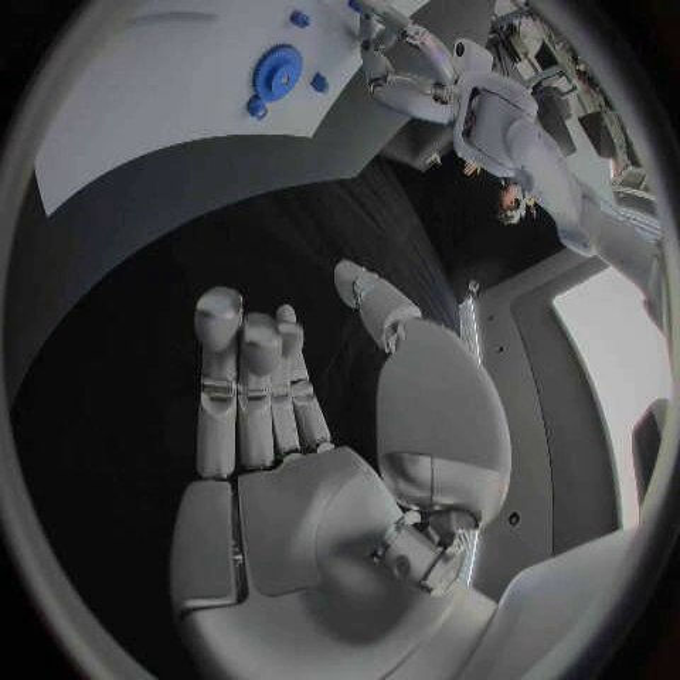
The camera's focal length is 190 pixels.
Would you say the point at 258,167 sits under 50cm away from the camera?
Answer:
Yes.
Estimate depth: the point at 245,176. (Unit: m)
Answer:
Depth: 0.264m.
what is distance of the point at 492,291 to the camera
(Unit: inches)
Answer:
About 102.7in.
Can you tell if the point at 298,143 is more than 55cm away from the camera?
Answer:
No.
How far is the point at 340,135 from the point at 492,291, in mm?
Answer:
~3545mm
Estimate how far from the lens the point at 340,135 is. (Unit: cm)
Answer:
Somewhere near 35.2cm.
